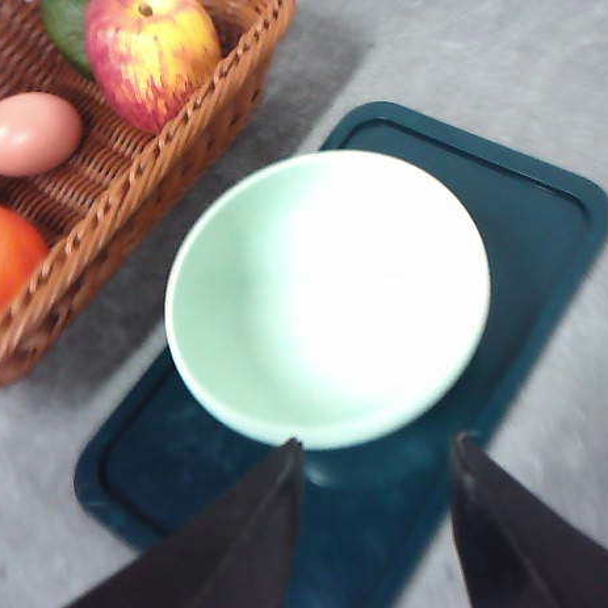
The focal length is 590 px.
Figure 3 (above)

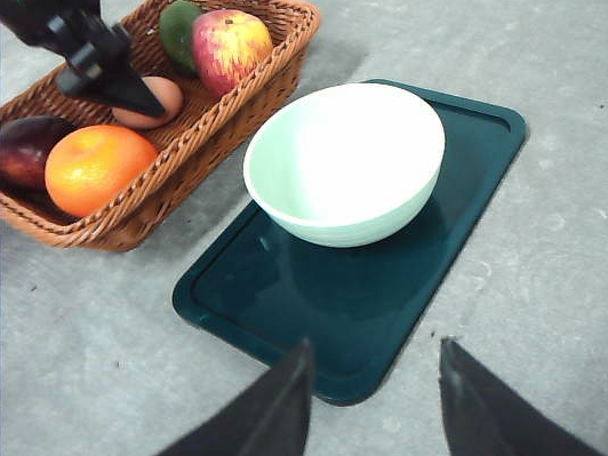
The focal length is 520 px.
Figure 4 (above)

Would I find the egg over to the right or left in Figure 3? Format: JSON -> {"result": "left"}
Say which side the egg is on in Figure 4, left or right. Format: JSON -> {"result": "left"}
